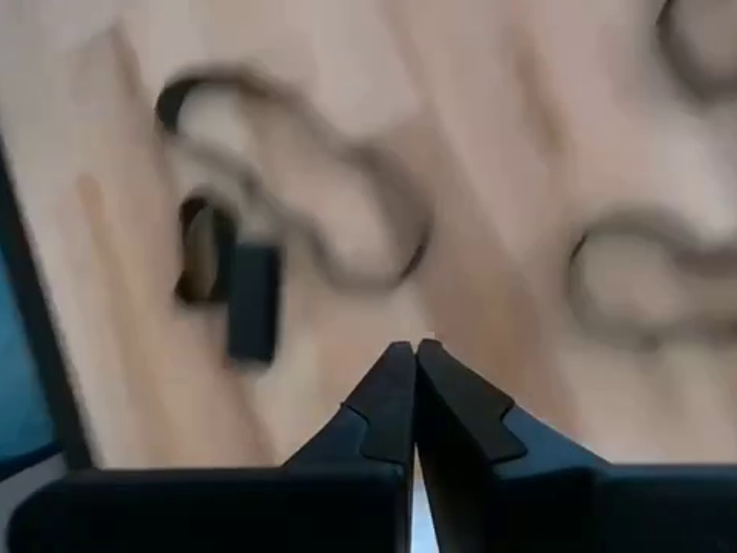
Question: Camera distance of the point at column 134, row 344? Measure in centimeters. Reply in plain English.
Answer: Measured from the camera, the point at column 134, row 344 is 25.3 centimetres away.

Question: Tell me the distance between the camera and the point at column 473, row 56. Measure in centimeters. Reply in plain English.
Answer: The depth of the point at column 473, row 56 is 22.0 centimetres.

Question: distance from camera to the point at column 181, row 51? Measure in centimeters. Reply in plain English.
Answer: The estimated depth of the point at column 181, row 51 from the camera is 25.4 centimetres.

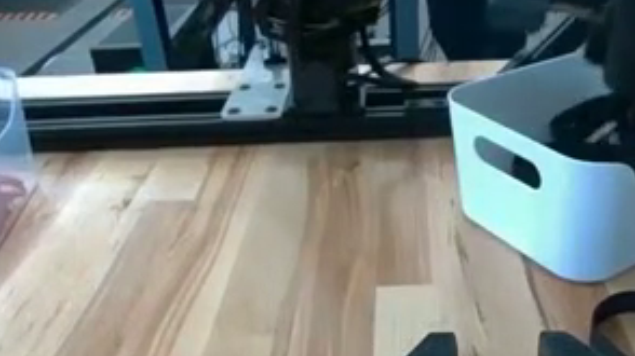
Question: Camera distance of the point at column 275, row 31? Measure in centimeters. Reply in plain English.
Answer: Measured from the camera, the point at column 275, row 31 is 56.8 centimetres away.

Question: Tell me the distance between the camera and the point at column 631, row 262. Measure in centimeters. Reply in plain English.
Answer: The depth of the point at column 631, row 262 is 38.1 centimetres.

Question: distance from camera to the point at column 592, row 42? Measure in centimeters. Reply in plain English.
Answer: The estimated depth of the point at column 592, row 42 from the camera is 36.4 centimetres.

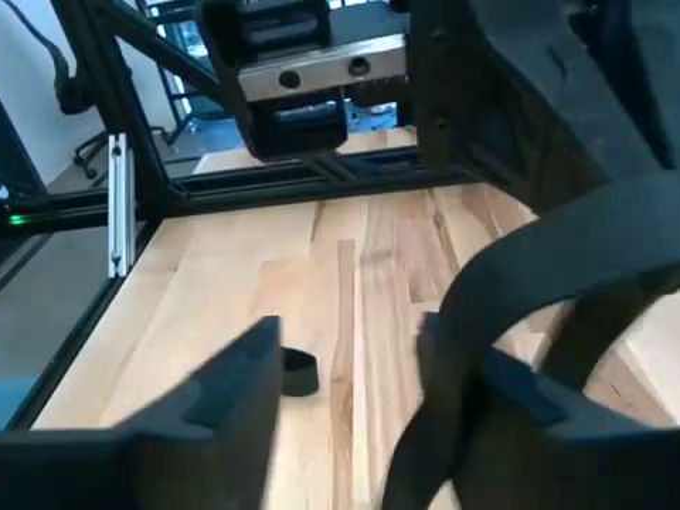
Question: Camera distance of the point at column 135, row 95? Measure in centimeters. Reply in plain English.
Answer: Measured from the camera, the point at column 135, row 95 is 46.3 centimetres away.

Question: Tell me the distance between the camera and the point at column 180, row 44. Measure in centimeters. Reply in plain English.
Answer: The depth of the point at column 180, row 44 is 43.2 centimetres.

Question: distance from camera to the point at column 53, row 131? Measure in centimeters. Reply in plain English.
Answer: The estimated depth of the point at column 53, row 131 from the camera is 252.2 centimetres.

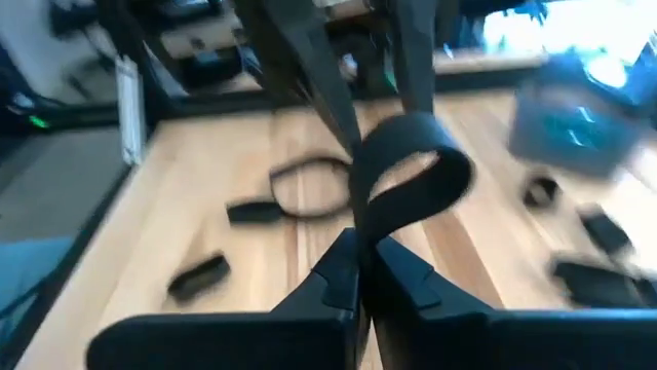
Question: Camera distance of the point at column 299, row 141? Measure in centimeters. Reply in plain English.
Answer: Measured from the camera, the point at column 299, row 141 is 49.1 centimetres away.

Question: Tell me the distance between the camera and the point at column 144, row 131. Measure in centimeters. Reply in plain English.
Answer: The depth of the point at column 144, row 131 is 49.5 centimetres.

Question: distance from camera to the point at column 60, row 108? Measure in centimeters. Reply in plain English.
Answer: The estimated depth of the point at column 60, row 108 from the camera is 55.8 centimetres.

